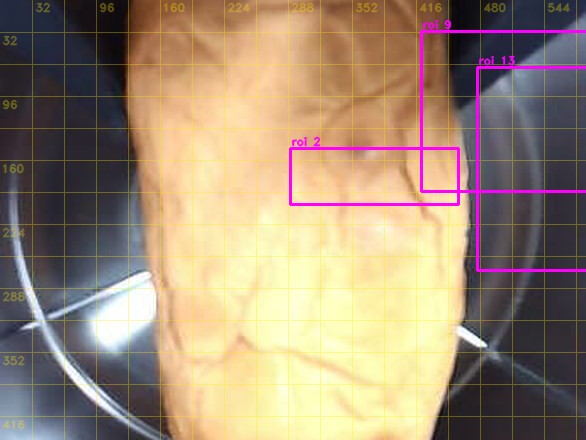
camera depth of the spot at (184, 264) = 3.9 inches
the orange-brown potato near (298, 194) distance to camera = 3.6 inches
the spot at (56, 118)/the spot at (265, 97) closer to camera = the spot at (265, 97)
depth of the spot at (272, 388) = 3.9 inches
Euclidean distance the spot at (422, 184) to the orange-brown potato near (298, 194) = 0.6 inches
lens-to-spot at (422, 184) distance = 3.7 inches
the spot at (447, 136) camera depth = 3.8 inches
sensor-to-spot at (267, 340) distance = 3.8 inches
